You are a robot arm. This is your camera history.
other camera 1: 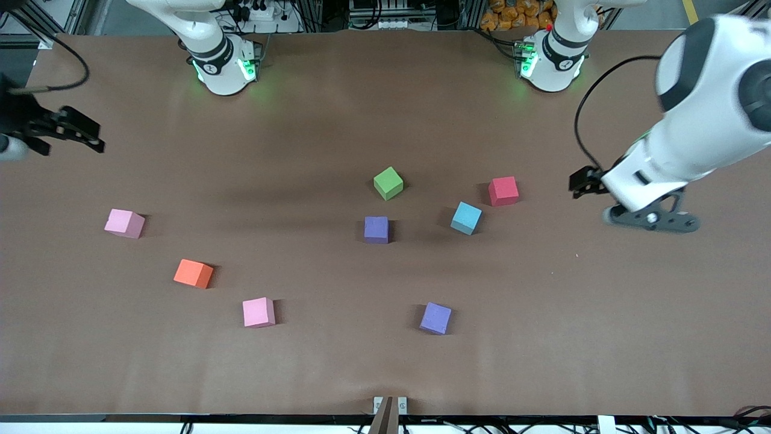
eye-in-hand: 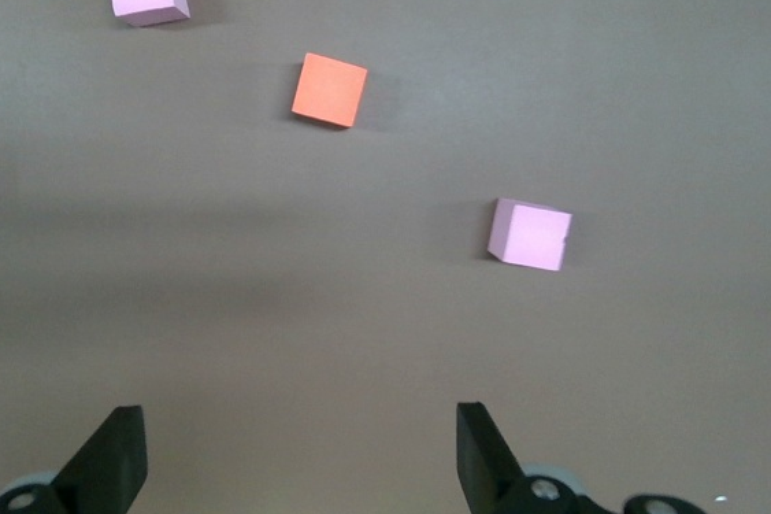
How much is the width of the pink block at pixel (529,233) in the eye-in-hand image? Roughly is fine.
78 millimetres
